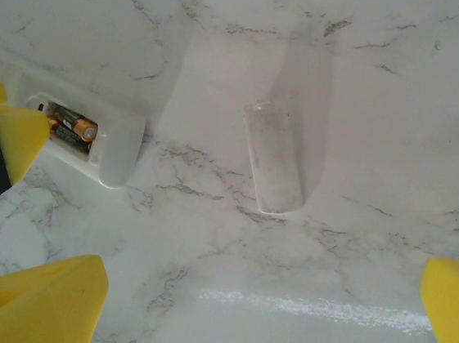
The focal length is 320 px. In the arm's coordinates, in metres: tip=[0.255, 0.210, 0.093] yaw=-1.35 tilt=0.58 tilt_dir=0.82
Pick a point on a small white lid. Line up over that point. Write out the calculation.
Small white lid: pixel (274, 159)
Going straight down, the gripper lands at: (318, 223)
Offset right in the image ≈ -0.021 m
Offset up in the image ≈ 0.033 m
Image right, in the arm's axes = (cos(yaw), sin(yaw)) = (cos(-1.35), sin(-1.35)) = (0.219, -0.976)
Image up, in the arm's axes = (-sin(yaw), cos(yaw)) = (0.976, 0.219)
Move = offset right * image right + offset up * image up = -0.021 * (0.219, -0.976) + 0.033 * (0.976, 0.219) = (0.028, 0.028) m
Goal = tip + move = (0.255, 0.210) + (0.028, 0.028) = (0.283, 0.238) m
Distance to move = sqrt(0.028^2 + 0.028^2) = 0.040 m
Lined up already (within 0.02 m)? 0.040 >= 0.02, so no
